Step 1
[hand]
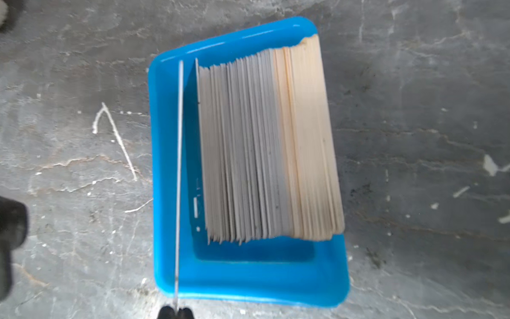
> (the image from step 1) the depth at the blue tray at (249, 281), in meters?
0.153 m.
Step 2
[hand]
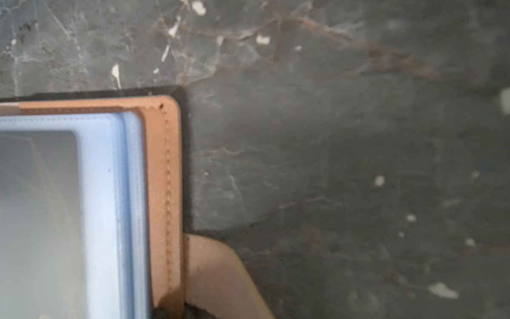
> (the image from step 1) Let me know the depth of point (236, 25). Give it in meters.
0.206 m.
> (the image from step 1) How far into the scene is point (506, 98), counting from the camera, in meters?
0.183 m.
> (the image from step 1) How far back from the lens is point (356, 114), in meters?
0.190 m.
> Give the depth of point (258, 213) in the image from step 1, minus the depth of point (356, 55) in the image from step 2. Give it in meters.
0.056 m.
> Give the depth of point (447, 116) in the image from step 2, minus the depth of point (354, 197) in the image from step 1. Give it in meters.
-0.097 m.
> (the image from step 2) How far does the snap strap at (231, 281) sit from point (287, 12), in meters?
0.076 m.
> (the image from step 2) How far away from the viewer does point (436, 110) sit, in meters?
0.088 m.
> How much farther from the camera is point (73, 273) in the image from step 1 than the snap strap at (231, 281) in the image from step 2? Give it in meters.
0.110 m.
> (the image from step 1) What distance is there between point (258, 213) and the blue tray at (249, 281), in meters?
0.037 m.
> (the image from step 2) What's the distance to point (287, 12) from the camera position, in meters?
0.085 m.
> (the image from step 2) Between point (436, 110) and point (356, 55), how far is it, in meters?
0.023 m.
